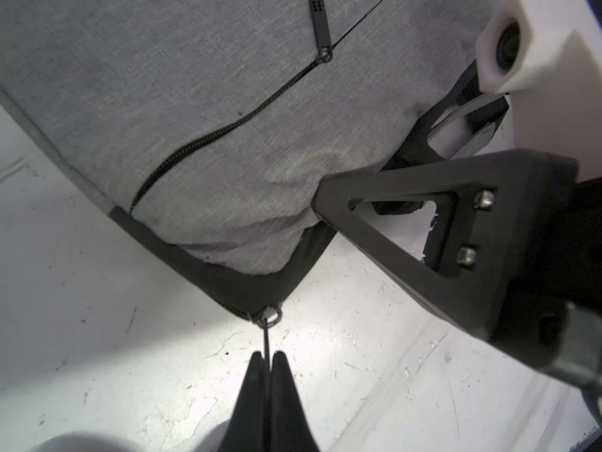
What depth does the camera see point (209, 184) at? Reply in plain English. Around 10.8 cm.
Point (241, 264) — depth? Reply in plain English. Close to 12.0 cm.
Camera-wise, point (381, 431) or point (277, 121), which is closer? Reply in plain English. It looks like point (277, 121) is nearer.
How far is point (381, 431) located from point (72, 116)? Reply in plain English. The distance is about 25.1 cm.
